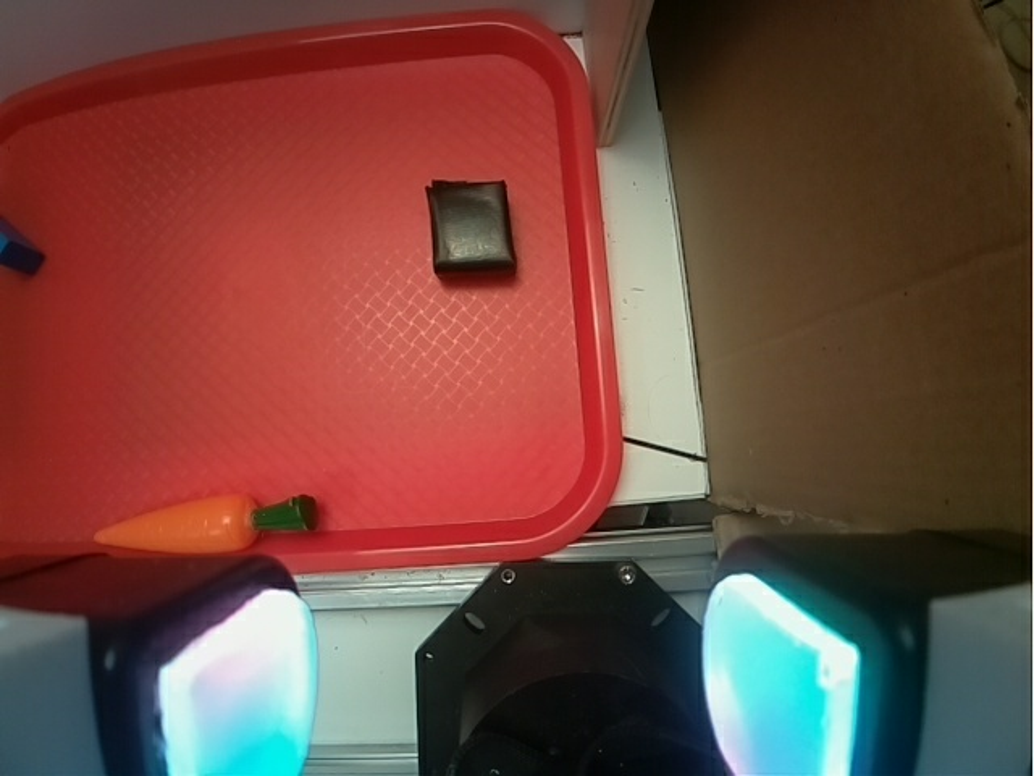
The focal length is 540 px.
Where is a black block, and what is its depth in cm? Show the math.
Pixel: (470, 223)
Opposite edges: (469, 183), (473, 270)
Size in pixels = √((473 - 469)² + (270 - 183)²) = 87 px
Actual size ≈ 5.1 cm
Depth = focal length × actual size / size in pixels = 540 × 5.1 / 87 = 31.7 cm
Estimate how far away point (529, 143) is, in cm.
32.0
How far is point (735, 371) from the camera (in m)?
0.26
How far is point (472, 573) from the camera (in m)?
0.30
